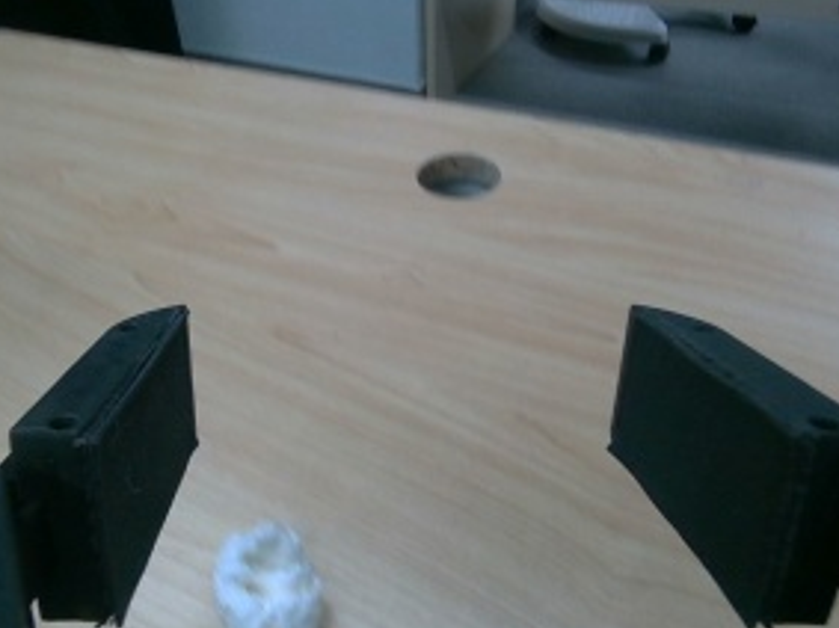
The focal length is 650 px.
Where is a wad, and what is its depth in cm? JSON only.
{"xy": [268, 590], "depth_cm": 19.1}
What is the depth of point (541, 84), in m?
1.759
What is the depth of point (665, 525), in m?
0.218
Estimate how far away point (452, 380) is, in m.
0.272
